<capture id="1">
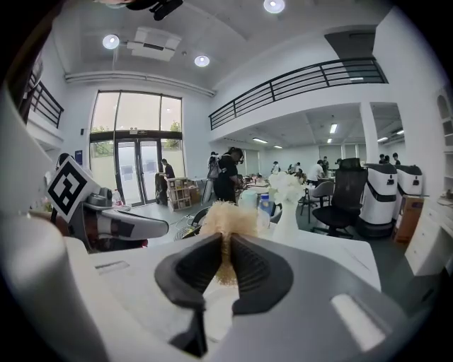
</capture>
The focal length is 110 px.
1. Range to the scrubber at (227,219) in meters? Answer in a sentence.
Measured from the camera, the scrubber at (227,219) is 0.1 m away.
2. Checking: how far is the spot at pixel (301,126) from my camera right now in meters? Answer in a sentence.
Looking through the camera, the spot at pixel (301,126) is about 3.2 m away.
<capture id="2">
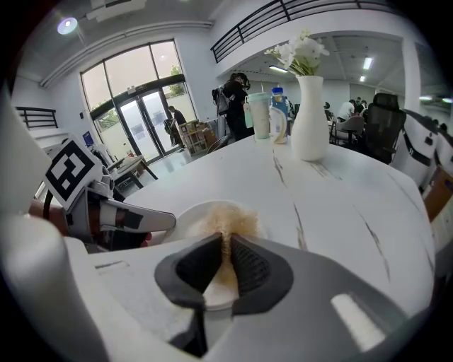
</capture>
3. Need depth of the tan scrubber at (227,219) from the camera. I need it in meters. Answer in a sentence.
From the lens, the tan scrubber at (227,219) is about 0.1 m away.
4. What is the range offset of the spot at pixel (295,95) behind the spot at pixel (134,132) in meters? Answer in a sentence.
Behind the spot at pixel (134,132), at a greater camera distance, sits the spot at pixel (295,95), by 1.2 m.
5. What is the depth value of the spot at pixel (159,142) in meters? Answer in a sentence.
The z-distance from the camera to the spot at pixel (159,142) is 3.4 m.
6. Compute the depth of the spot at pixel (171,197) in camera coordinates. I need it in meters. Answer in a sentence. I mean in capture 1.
Measured from the camera, the spot at pixel (171,197) is 2.8 m away.
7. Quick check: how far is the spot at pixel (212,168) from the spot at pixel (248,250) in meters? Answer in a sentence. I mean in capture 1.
As the crow flies, the spot at pixel (212,168) to the spot at pixel (248,250) is 1.6 m.
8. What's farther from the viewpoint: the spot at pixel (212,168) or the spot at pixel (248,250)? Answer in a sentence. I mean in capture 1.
Between the spot at pixel (212,168) and the spot at pixel (248,250), the one lying at greater depth is the spot at pixel (212,168).
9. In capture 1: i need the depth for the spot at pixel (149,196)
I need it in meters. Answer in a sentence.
The scene depth at the spot at pixel (149,196) is 3.4 m.
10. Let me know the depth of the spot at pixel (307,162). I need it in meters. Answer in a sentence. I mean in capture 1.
Relative to the camera, the spot at pixel (307,162) sits at a depth of 5.0 m.
